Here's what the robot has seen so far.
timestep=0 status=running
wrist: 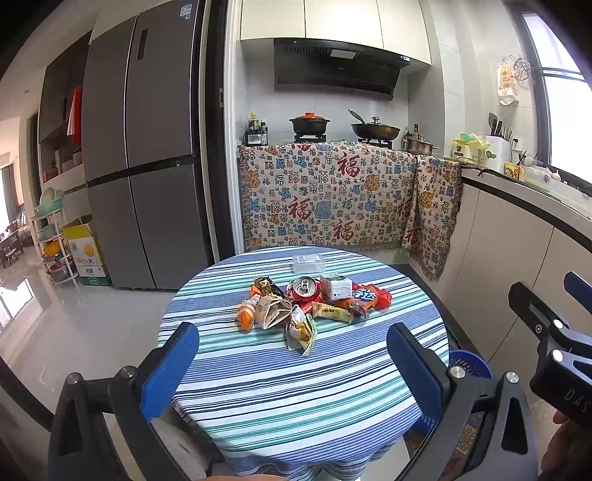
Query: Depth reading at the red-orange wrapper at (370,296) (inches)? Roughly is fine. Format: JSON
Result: {"estimate_in": 18}
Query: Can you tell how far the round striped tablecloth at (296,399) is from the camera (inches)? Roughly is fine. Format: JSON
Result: {"estimate_in": 12}
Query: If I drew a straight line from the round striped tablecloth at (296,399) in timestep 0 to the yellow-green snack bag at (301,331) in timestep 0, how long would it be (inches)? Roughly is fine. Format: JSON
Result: {"estimate_in": 5}
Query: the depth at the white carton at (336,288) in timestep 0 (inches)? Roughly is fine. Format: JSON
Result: {"estimate_in": 18}
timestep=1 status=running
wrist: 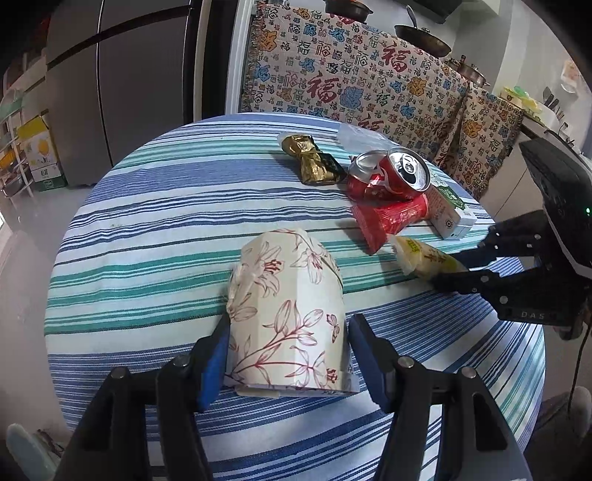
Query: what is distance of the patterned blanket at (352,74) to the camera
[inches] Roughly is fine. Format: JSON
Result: {"estimate_in": 24}
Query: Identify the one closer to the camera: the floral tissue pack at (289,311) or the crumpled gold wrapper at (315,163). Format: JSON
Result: {"estimate": "floral tissue pack"}
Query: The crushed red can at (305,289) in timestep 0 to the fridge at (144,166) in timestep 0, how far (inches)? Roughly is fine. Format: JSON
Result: {"estimate_in": 40}
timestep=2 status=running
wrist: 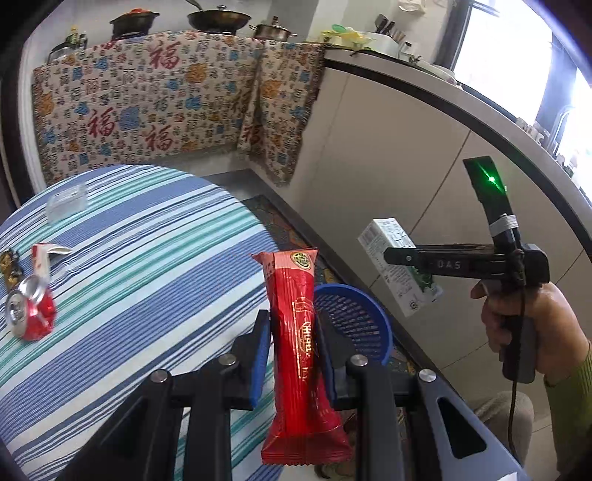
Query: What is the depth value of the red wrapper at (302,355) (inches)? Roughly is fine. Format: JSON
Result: {"estimate_in": 4}
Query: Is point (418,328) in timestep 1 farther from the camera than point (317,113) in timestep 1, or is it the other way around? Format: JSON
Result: {"estimate": "point (317,113) in timestep 1"}
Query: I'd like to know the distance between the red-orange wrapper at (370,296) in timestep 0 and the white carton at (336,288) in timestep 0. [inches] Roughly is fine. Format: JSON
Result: {"estimate_in": 3}
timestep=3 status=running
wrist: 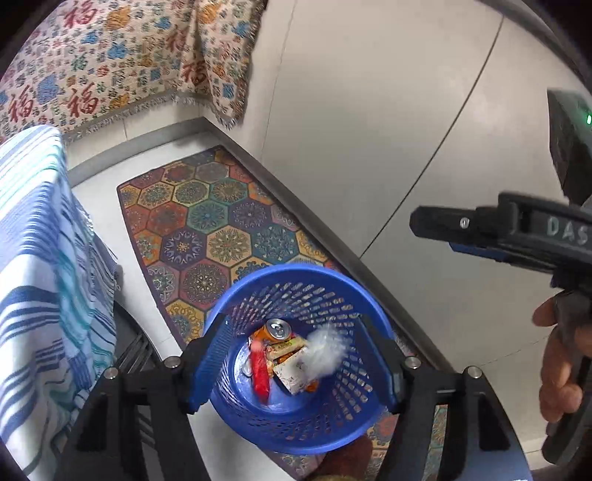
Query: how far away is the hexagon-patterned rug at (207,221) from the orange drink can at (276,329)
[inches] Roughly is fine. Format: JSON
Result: {"estimate_in": 15}
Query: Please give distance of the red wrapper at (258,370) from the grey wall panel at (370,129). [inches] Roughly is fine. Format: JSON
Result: {"estimate_in": 19}
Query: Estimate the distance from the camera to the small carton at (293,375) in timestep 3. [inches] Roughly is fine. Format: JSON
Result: {"estimate_in": 15}
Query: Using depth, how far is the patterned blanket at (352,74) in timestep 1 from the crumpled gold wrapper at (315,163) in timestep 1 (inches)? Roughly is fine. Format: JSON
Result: {"estimate_in": 28}
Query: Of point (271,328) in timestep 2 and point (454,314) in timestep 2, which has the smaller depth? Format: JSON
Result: {"estimate": "point (271,328) in timestep 2"}
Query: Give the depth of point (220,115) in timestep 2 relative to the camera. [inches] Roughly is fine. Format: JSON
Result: {"estimate_in": 31}
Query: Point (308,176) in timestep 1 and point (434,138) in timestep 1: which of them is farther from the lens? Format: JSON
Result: {"estimate": "point (434,138) in timestep 1"}
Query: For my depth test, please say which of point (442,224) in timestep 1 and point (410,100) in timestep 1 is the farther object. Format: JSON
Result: {"estimate": "point (410,100) in timestep 1"}
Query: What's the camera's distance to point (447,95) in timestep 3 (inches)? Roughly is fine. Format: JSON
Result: {"estimate_in": 8}
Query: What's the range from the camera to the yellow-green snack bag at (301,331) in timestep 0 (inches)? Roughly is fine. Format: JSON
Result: {"estimate_in": 15}
